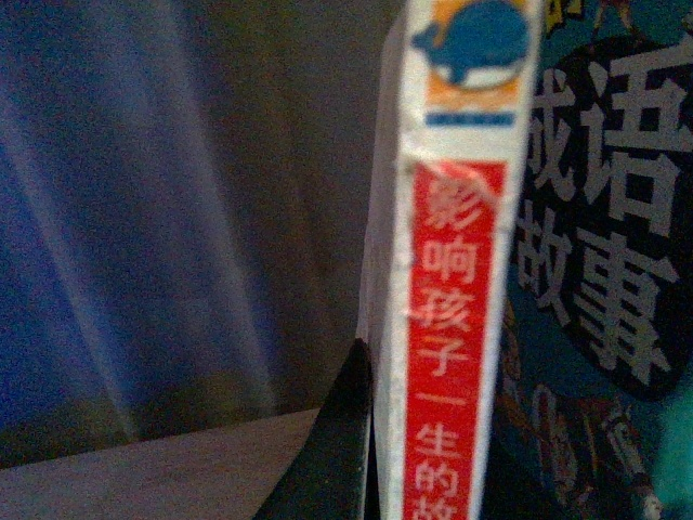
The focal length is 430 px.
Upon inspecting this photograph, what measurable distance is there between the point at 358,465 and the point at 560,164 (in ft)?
0.362

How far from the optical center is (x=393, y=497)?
6.4 cm

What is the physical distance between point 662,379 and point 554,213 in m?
0.057

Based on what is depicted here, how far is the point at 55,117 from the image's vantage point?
33.2 centimetres

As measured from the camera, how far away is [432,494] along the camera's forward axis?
0.210 feet

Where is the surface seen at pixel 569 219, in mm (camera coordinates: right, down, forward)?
(68, -14, 131)

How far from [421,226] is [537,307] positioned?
11.8 centimetres

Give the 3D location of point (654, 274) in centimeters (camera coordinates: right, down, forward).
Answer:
(7.3, 0.2, 10.1)

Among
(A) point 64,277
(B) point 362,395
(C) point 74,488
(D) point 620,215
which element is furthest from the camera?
(A) point 64,277

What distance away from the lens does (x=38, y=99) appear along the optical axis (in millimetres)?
327

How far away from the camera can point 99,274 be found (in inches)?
14.95

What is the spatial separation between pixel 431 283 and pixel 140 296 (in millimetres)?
389

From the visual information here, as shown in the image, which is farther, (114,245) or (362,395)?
(114,245)

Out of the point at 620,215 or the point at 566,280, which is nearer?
the point at 620,215

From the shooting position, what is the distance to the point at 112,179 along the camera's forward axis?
0.353m

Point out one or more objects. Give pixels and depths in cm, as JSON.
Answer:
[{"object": "teal cover", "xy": [606, 216], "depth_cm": 11.4}]

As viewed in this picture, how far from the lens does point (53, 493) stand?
303 millimetres

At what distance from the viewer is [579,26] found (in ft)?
0.374
